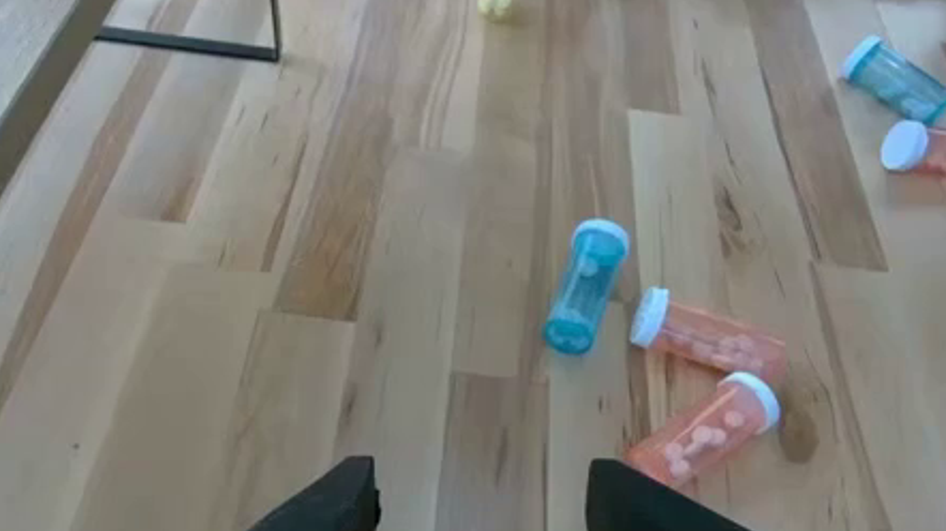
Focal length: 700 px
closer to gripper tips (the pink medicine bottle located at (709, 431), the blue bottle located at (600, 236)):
The pink medicine bottle.
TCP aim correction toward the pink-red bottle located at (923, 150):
Right: 26.1 cm, then up: 4.1 cm.
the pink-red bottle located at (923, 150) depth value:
37.8 cm.
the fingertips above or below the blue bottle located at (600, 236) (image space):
Below.
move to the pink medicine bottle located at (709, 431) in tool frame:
Right: 10.5 cm, then down: 6.6 cm, then forward: 16.5 cm.
